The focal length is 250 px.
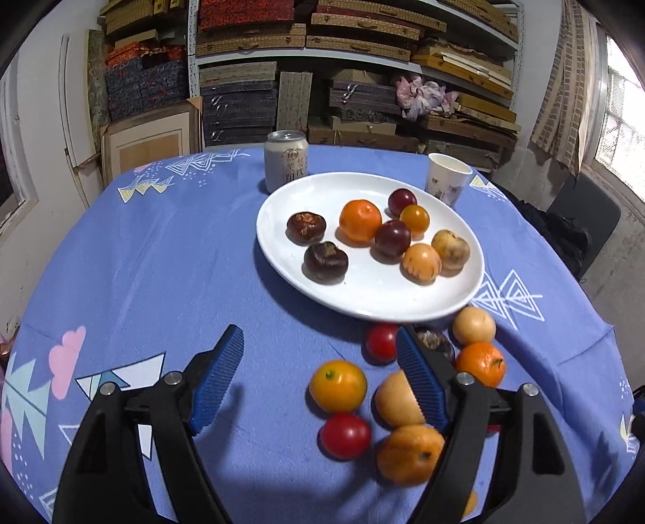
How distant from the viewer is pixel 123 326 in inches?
7.03

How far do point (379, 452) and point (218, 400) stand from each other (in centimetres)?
10.1

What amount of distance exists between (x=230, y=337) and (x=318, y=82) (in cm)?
140.2

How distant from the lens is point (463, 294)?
200 mm

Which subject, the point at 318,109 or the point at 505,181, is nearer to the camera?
the point at 318,109

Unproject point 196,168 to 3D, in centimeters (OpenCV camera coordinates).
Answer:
(-24.2, -19.0, 42.0)

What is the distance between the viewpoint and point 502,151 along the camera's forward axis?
121.3 cm

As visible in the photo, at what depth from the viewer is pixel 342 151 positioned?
0.489 meters

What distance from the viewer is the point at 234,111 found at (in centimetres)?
103.1

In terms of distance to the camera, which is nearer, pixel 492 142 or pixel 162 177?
pixel 162 177

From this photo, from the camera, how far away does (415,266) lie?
22.5cm

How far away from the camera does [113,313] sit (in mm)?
186

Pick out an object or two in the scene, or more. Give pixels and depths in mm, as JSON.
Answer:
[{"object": "white plate", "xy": [363, 298], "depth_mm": 216}, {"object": "blue tablecloth", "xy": [141, 262], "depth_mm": 239}]

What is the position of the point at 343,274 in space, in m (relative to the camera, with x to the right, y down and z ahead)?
(0.022, 0.008, 0.222)

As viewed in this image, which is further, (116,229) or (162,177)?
(162,177)

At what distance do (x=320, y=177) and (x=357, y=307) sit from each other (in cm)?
22.1

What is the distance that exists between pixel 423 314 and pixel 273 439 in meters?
0.141

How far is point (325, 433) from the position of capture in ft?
0.407
